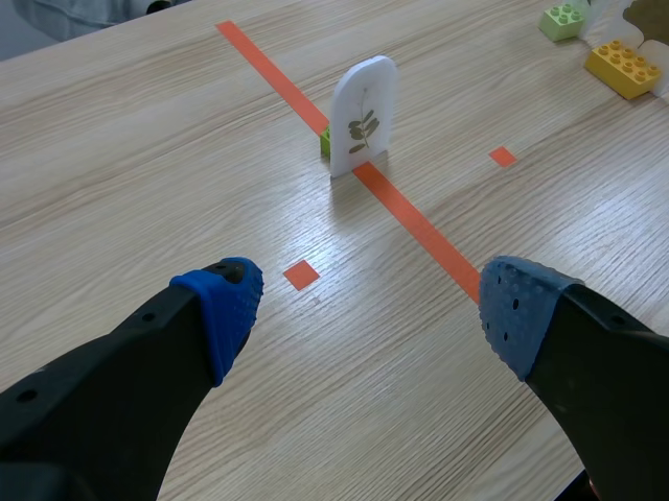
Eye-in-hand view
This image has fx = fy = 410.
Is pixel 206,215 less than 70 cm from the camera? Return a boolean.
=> true
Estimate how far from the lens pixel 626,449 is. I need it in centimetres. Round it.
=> Along the camera's viewing axis, pixel 626,449 is 8 cm out.
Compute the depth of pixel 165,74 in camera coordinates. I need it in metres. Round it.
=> From the viewpoint of this photo, pixel 165,74 is 0.40 m away.
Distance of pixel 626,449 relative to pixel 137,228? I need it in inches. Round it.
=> Going straight from pixel 137,228 to pixel 626,449 covers 13 in.
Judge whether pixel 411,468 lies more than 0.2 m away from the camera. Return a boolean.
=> true
